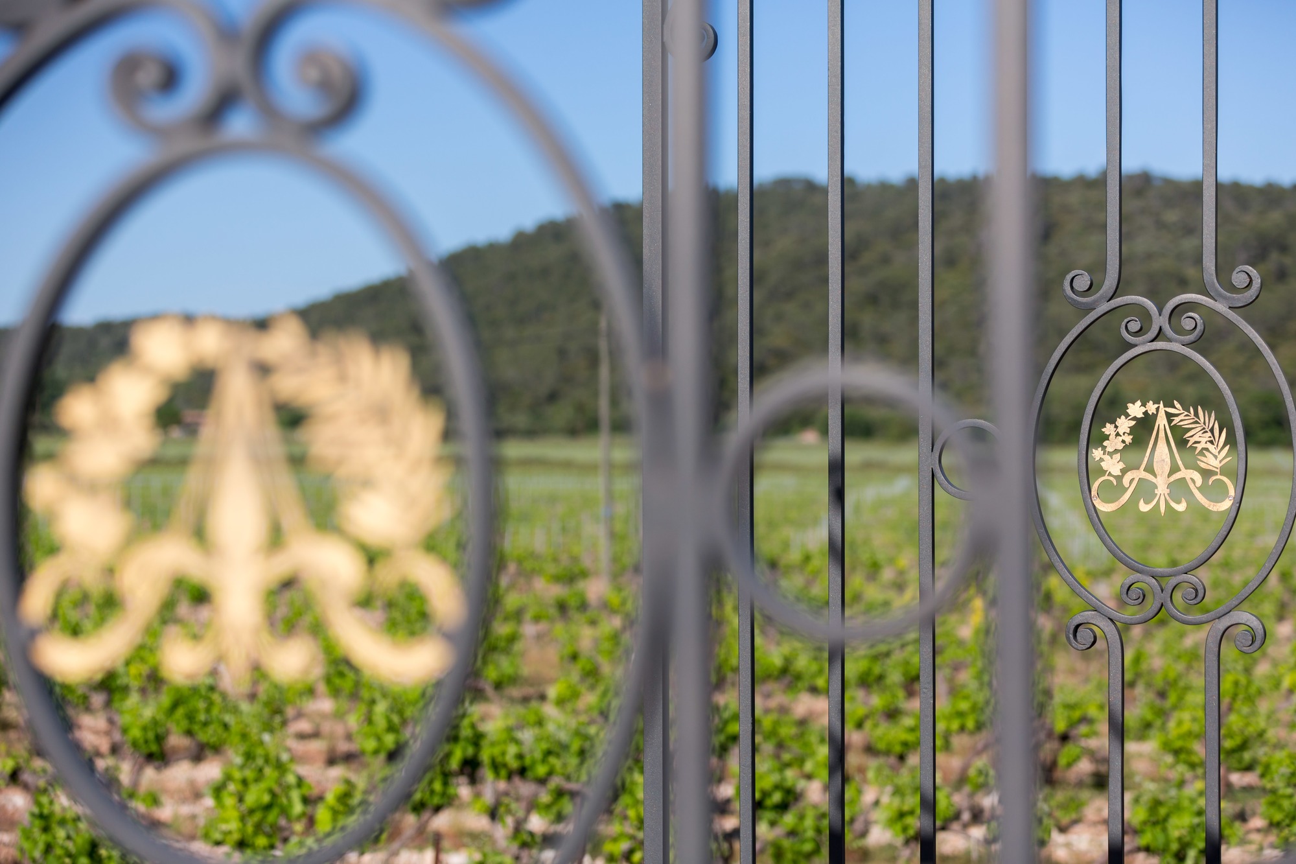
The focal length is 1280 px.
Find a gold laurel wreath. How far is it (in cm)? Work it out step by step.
Location: (247, 502)
Edges: (49, 522), (442, 487)
Apparent size = sqrt((442 - 49)^2 + (522 - 487)^2) = 395 px
Actual size: about 21.0 cm
Depth = focal length * actual size / apparent size = 1280 * 21.0 / 395 = 68.1 cm
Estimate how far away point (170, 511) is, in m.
0.70
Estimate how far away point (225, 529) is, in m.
0.69
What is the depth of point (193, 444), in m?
0.71
